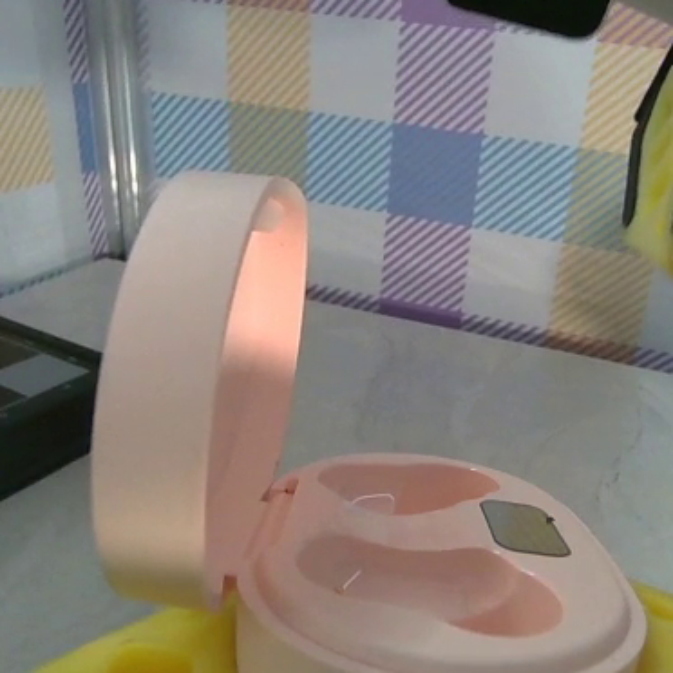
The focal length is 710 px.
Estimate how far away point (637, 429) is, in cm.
50.9
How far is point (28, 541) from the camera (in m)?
0.348
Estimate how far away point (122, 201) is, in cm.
75.9
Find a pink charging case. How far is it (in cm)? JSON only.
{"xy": [444, 634], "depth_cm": 5.6}
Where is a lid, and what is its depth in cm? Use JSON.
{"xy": [194, 395], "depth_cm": 5.2}
